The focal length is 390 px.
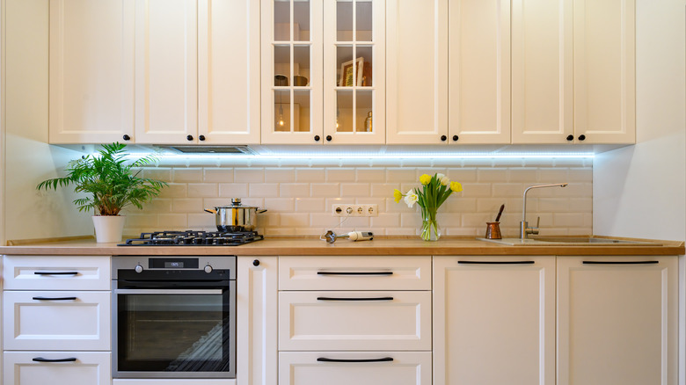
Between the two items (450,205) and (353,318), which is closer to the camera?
(353,318)

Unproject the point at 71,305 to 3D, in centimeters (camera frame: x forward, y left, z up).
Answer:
(178, 126, -52)

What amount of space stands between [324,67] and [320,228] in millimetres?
958

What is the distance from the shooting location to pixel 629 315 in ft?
5.94

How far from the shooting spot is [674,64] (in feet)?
6.04

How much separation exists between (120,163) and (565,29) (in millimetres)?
2595

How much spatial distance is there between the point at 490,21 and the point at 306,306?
5.73ft

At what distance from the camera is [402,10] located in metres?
2.05

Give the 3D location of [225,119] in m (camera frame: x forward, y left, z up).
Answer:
(2.05, 0.63, 0.39)

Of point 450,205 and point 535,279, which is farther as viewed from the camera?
point 450,205

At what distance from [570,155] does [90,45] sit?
112 inches

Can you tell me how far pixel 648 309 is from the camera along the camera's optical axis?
1813 mm

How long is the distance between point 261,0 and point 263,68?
361 mm

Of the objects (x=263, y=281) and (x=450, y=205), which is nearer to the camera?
(x=263, y=281)

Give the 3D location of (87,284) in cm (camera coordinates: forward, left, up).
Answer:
(178, 118, -43)

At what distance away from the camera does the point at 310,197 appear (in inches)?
94.8

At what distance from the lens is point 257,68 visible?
204 centimetres

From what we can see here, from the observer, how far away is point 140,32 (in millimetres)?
2045

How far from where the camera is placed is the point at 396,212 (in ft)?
7.88

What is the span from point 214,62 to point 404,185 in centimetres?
130

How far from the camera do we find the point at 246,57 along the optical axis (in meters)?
2.05
